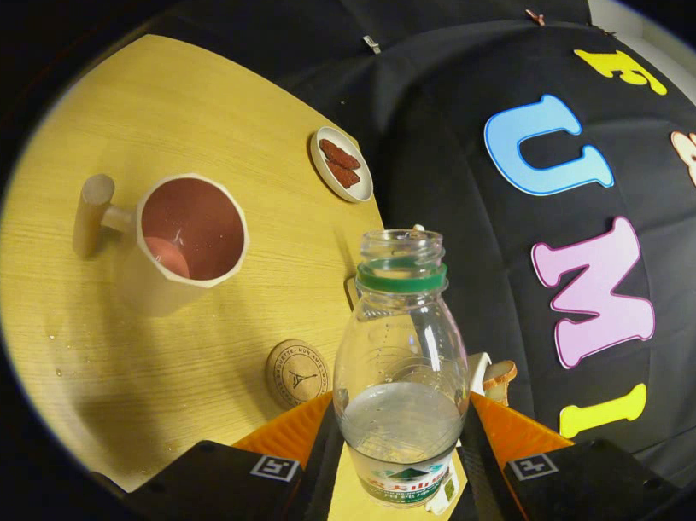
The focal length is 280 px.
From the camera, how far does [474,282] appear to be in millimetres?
597

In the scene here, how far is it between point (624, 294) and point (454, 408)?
2.251 feet

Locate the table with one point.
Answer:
(192, 124)

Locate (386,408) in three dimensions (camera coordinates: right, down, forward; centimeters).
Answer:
(1.1, 6.1, 8.7)

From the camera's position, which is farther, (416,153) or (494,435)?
(416,153)

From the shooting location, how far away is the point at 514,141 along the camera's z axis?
21.54 inches

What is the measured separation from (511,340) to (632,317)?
1.116 ft

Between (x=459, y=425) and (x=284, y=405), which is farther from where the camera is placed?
(x=284, y=405)

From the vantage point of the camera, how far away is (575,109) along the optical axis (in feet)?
1.489

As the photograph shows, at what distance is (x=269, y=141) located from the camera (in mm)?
471

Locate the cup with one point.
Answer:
(180, 248)

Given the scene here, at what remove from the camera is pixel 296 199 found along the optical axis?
1.555ft

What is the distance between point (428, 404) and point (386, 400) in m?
0.015

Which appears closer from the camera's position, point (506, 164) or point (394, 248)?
point (394, 248)

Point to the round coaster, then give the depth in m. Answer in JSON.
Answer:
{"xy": [294, 373], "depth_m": 0.307}

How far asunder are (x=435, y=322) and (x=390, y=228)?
0.632 metres

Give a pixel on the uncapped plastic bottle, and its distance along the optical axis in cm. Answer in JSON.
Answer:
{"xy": [401, 361], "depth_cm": 8.8}

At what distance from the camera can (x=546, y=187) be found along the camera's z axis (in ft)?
1.689

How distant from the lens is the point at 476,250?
596mm

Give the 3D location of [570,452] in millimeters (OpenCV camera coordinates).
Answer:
(64, 69, 44)

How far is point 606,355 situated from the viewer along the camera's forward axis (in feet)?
1.390
